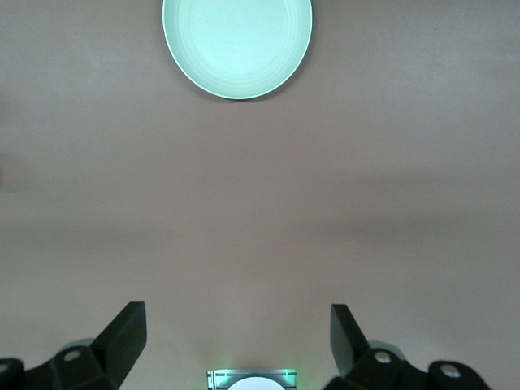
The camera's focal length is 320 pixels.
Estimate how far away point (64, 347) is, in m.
0.659
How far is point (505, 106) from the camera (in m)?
0.527
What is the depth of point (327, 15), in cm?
48.9
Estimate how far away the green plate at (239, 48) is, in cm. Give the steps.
True size ≈ 21.2 cm
Edges: (170, 49), (306, 49)
Size in the image = 306 - 170 = 136 px
Distance = focal length * true size / size in the image = 320 * 21.2 / 136 = 49.9 cm
